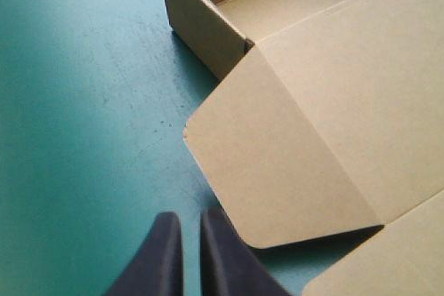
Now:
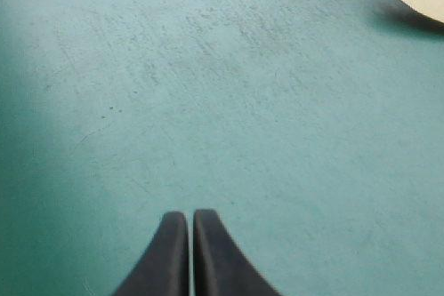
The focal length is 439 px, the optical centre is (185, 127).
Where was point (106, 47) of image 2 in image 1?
[153, 58]
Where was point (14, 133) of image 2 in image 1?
[80, 146]
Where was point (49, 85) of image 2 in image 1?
[105, 98]
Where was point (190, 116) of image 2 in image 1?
hidden
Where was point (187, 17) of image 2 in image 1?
hidden
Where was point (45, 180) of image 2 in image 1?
[111, 190]
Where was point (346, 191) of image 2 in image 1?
hidden
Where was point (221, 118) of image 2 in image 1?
hidden
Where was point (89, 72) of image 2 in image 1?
[139, 84]
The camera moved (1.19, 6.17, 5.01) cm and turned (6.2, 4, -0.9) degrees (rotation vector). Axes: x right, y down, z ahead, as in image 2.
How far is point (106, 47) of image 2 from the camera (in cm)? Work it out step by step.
Match in image 1: (153, 58)
Lens distortion: small
With the camera's turn undone = (153, 58) rotated by (-6.2, -4, 0.9) degrees = (123, 105)
Shift in y = 105 − 47 = 58 px
Pixels from centre = 105 − 127 = -22 px
Depth = (focal length × move down − pixels from centre × move ahead) ÷ shift = (439 × 6.17 − (-22) × 5.01) ÷ 58 = (2708.63 − (-110.22)) ÷ 58 = 2818.85 ÷ 58 = 48.6 cm
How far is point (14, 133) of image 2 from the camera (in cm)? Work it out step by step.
Match in image 1: (80, 146)
Lens distortion: small
With the camera's turn undone = (80, 146) rotated by (-6.2, -4, 0.9) degrees = (45, 193)
Shift in y = 193 − 133 = 60 px
Pixels from centre = 193 − 127 = 66 px
Depth = (focal length × move down − pixels from centre × move ahead) ÷ shift = (439 × 6.17 − 66 × 5.01) ÷ 60 = (2708.63 − 330.66) ÷ 60 = 2377.97 ÷ 60 = 39.6 cm
